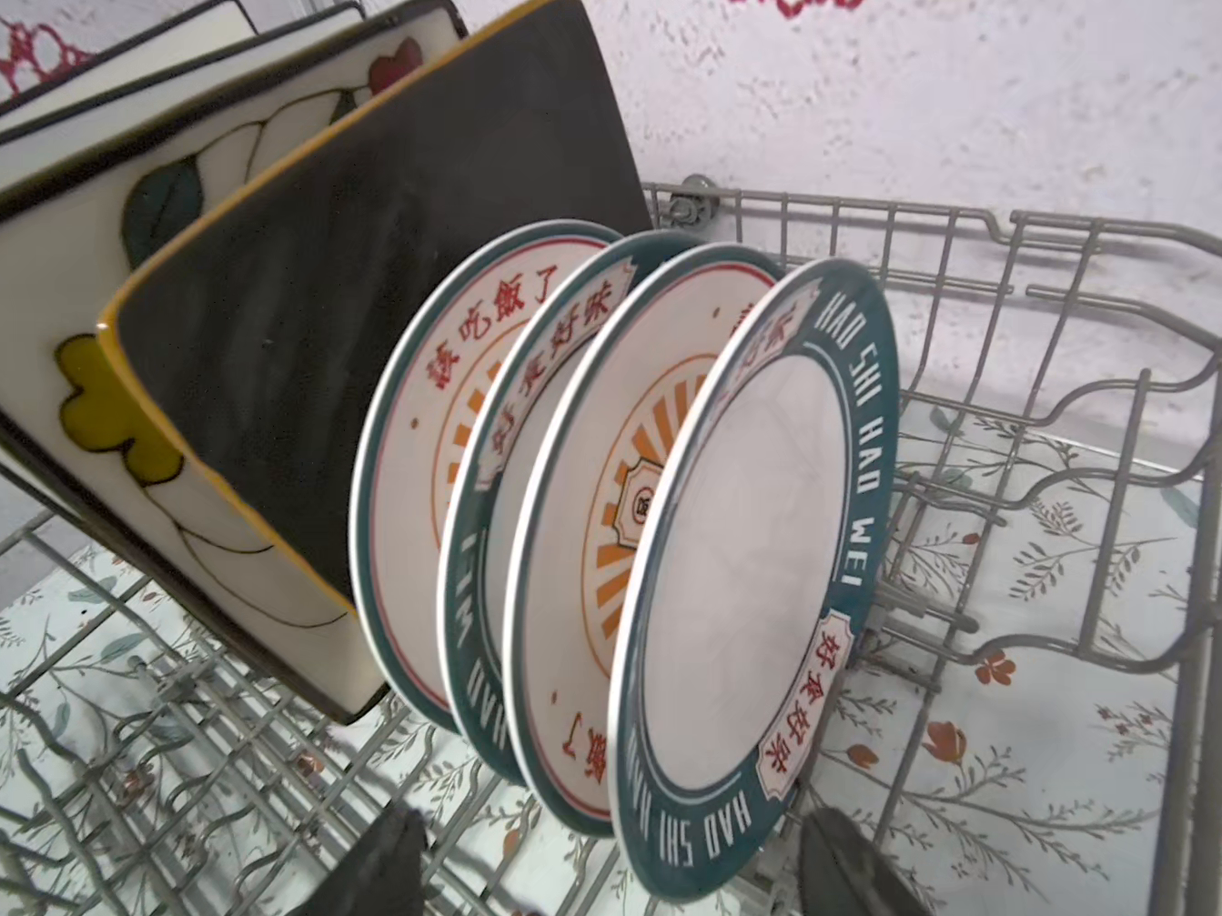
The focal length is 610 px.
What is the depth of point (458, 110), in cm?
20.0
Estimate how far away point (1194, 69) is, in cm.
25.1
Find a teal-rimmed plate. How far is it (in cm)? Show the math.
Location: (465, 329)
Endpoints: (380, 665), (525, 226)
Apparent span = √((525 − 380)² + (665 − 226)²) = 462 px
Physical span ≈ 13.1 cm
Depth = focal length × physical span / apparent span = 610 × 13.1 / 462 = 17.3 cm
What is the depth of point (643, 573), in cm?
12.1
